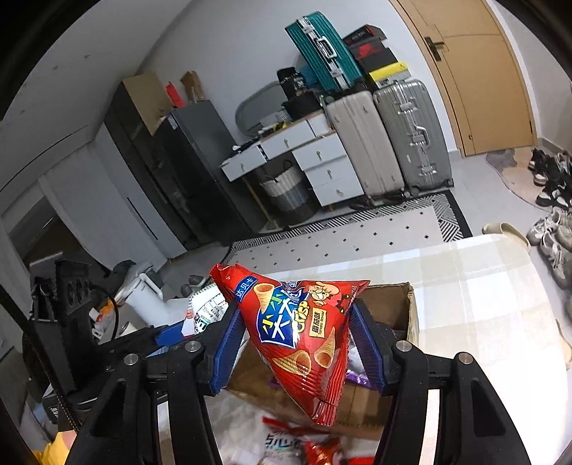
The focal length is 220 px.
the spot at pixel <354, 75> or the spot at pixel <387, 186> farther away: the spot at pixel <387, 186>
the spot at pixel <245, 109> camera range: 1.76m
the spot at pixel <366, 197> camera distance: 1.54m
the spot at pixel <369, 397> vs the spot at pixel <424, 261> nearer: the spot at pixel <369, 397>
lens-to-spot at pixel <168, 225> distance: 2.67m
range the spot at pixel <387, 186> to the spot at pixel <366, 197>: 0.20m
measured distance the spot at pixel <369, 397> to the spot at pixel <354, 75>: 1.50m
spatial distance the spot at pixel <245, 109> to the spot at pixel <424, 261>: 1.95m
